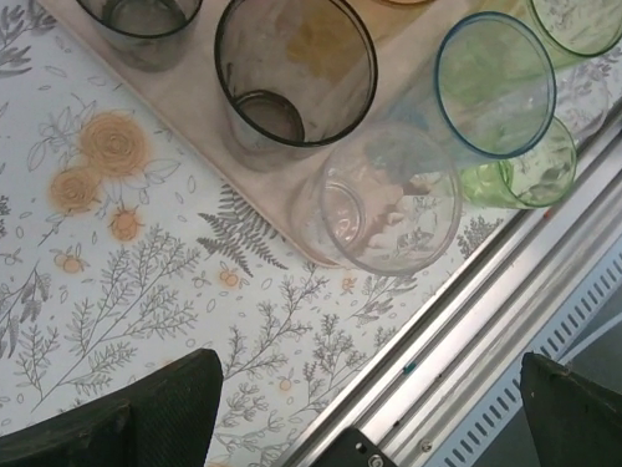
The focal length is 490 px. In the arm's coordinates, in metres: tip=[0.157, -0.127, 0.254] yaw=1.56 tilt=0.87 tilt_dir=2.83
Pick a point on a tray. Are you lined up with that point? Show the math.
Tray: at (185, 96)
Going straight down, the gripper lands at: (269, 308)
Gap right in the picture ≈ -0.060 m
Gap up in the picture ≈ 0.156 m
Picture right, in the arm's axes = (cos(yaw), sin(yaw)) = (cos(1.56), sin(1.56)) = (0.011, 1.000)
Picture up, in the arm's axes = (-sin(yaw), cos(yaw)) = (-1.000, 0.011)
Move = gap right × picture right + gap up × picture up = -0.060 × (0.011, 1.000) + 0.156 × (-1.000, 0.011) = (-0.157, -0.058) m
Goal = tip + move = (0.157, -0.127) + (-0.157, -0.058) = (0.000, -0.185) m
Distance to move = √((-0.157)² + (-0.058)²) = 0.167 m
Lined up (within 0.02 m)? 0.167 ≥ 0.02, so no
